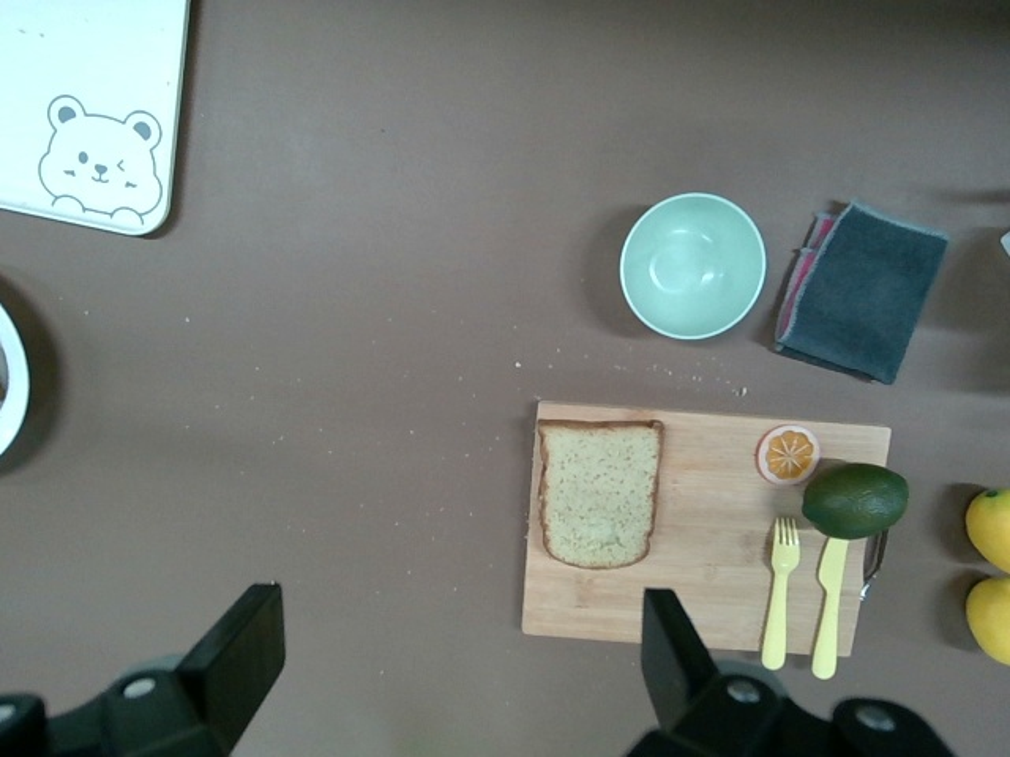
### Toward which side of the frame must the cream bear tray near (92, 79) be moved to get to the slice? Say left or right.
right

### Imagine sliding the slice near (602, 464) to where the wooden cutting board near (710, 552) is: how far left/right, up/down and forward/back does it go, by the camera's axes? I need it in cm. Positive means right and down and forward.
[+11.0, +9.0, +3.1]

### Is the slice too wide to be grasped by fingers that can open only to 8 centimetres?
yep

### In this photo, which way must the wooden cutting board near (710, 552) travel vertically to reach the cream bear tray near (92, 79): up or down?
up

